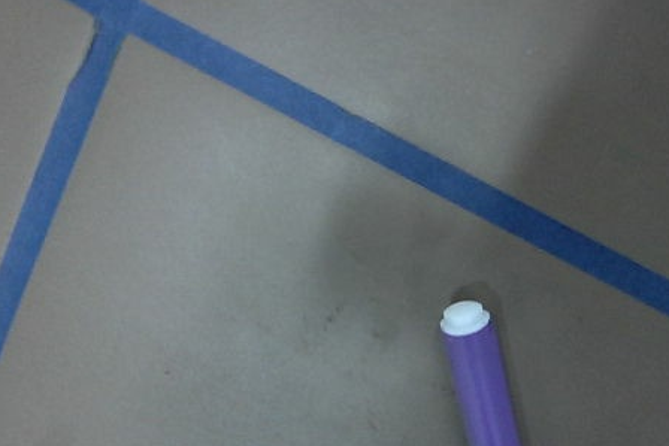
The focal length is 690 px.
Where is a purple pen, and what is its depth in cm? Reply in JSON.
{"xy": [468, 330], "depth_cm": 20.1}
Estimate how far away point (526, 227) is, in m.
0.206
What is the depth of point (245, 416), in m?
0.227
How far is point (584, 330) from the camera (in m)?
0.212
